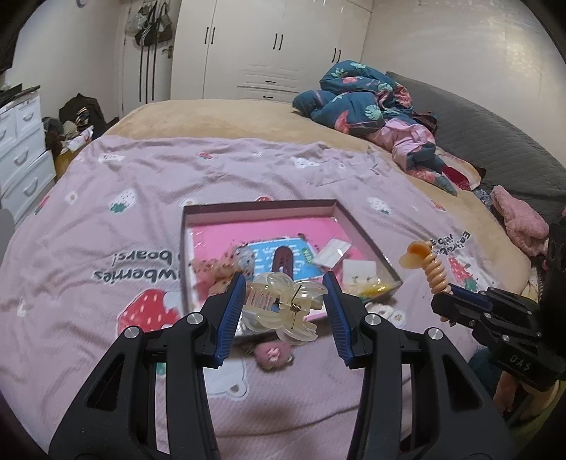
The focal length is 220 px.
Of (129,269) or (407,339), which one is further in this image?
(129,269)

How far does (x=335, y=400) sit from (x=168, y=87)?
132.00 inches

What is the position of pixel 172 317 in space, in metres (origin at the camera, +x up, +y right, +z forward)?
(-0.113, -0.135, 0.227)

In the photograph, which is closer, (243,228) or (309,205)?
(243,228)

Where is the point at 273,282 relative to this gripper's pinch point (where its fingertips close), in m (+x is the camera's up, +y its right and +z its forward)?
(0.003, -0.005, -0.010)

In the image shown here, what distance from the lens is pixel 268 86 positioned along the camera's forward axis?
226.2 cm

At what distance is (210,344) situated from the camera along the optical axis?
6.6 cm

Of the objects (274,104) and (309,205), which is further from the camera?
(274,104)

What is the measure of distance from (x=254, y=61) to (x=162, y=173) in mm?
2368

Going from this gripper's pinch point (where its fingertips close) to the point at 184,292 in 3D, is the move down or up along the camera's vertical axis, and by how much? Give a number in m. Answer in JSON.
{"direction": "down", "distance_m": 0.043}

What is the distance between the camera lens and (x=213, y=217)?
36.3 centimetres

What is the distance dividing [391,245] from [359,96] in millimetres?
1075

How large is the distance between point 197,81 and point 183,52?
42.8 cm

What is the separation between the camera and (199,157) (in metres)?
0.506

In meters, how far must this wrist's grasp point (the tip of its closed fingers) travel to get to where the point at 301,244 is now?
0.239

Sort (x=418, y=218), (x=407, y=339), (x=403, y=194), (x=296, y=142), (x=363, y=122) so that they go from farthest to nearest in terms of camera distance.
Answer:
1. (x=363, y=122)
2. (x=296, y=142)
3. (x=403, y=194)
4. (x=418, y=218)
5. (x=407, y=339)

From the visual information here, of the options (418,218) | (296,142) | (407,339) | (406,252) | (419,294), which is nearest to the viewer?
(407,339)

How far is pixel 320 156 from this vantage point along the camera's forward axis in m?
0.679

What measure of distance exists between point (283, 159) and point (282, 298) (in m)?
0.547

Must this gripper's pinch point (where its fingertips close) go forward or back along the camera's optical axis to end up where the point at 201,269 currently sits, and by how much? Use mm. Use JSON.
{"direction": "forward", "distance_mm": 117}

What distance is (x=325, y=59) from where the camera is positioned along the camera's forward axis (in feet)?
7.073

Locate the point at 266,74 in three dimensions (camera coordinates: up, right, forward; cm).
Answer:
(180.6, -19.7, 214.8)

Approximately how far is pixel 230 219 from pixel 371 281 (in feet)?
0.850

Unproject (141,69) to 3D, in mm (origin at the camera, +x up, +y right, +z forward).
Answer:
(2134, -1933, 1916)

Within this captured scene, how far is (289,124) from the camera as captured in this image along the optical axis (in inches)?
41.70

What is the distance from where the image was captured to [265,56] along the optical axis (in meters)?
1.980

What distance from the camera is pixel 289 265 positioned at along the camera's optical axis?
1.046 feet
